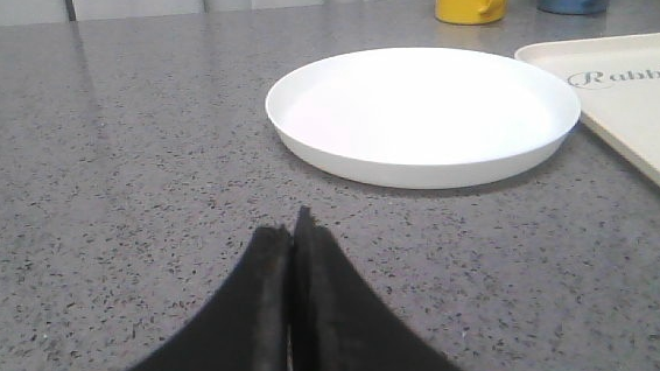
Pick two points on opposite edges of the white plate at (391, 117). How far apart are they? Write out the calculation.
Physical span ≈ 17.3 cm
Opposite edges: (269, 118), (577, 118)
Span in pixels = 577 - 269 = 308 px
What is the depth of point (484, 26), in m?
0.556
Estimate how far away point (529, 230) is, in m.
0.256
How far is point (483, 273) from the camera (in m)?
0.231
